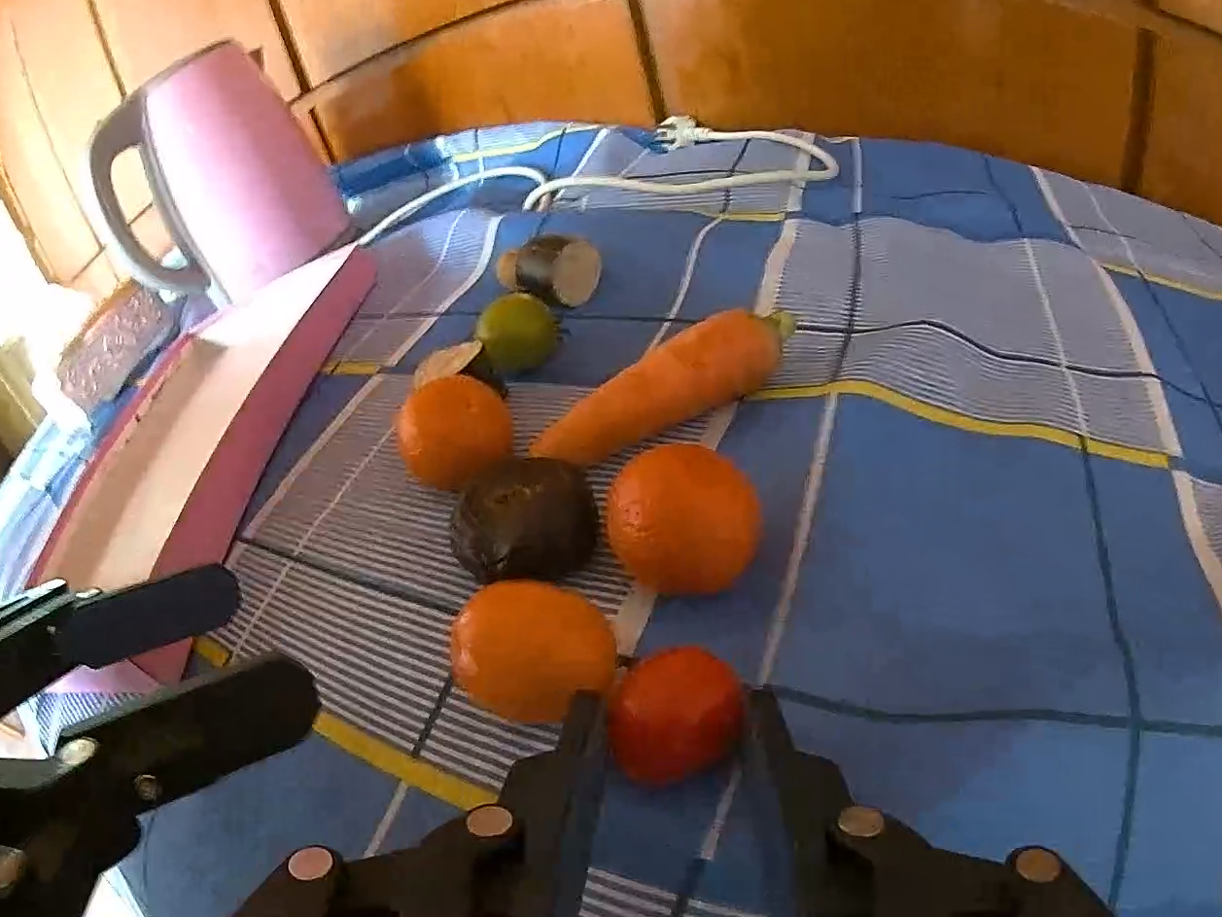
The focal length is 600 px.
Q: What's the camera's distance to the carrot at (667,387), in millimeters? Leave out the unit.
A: 182
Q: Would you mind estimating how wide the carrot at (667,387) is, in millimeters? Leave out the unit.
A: 27
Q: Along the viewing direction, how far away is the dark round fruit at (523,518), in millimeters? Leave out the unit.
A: 156
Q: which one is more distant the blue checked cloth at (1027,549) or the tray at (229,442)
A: tray
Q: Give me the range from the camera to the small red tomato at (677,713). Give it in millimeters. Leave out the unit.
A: 115
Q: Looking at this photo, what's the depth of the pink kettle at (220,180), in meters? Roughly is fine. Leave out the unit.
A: 0.28
